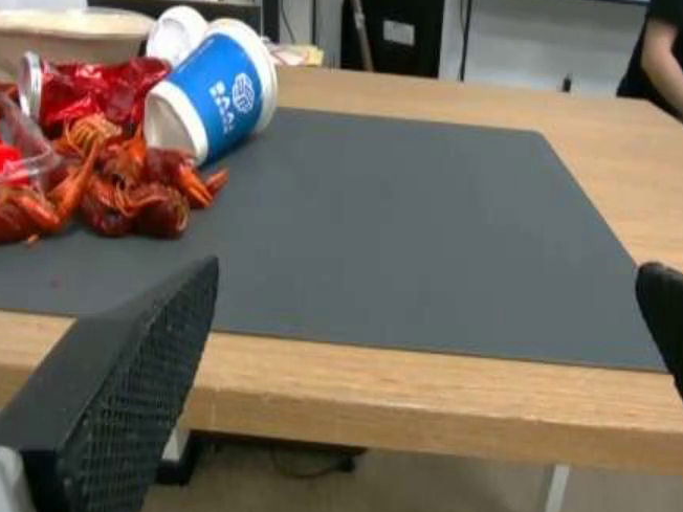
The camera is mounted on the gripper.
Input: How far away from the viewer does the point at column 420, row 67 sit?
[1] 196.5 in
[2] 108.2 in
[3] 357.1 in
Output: [2] 108.2 in
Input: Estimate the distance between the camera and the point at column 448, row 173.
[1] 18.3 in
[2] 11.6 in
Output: [1] 18.3 in
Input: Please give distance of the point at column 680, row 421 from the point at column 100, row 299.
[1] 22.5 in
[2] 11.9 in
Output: [2] 11.9 in
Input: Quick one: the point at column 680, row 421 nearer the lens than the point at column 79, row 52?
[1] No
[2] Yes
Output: [2] Yes
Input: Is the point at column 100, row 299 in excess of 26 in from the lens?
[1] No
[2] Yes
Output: [1] No
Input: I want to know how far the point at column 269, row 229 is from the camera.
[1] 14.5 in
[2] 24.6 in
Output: [1] 14.5 in
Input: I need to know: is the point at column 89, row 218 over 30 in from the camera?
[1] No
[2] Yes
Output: [1] No
